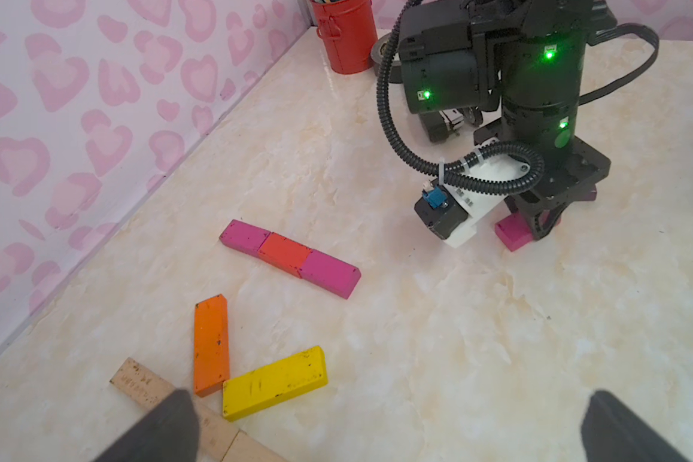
| closest to claw, the yellow block located at column 283, row 380 or the orange block located at column 212, row 332 | yellow block |
| L/R of the purple block located at column 327, row 272 w.r.t. gripper | left |
| tool tip to the purple block located at column 327, row 272 along axis (millimetres) | 268 |
